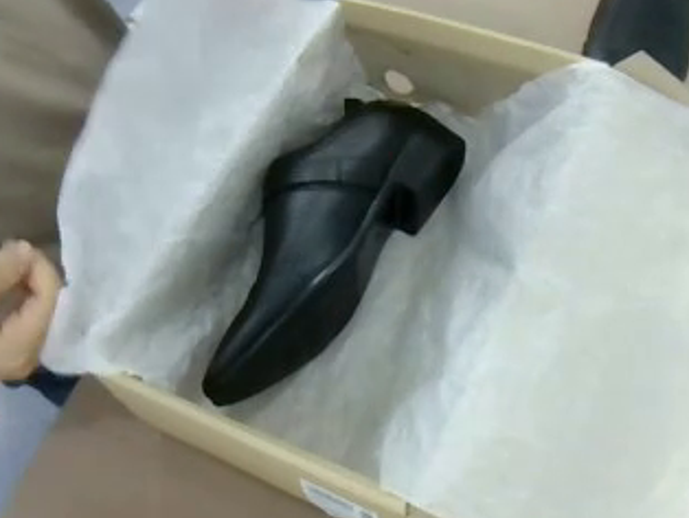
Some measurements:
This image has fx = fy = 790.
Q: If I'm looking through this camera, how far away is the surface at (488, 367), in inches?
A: The surface at (488, 367) sits about 15.2 in away.
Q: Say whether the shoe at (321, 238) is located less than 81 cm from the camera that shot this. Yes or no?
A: yes
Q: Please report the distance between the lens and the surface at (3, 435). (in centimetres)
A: It's roughly 155.7 cm from the lens.
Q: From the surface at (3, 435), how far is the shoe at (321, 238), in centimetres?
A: Approximately 134.6 cm.
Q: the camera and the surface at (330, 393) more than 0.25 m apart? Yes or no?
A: yes
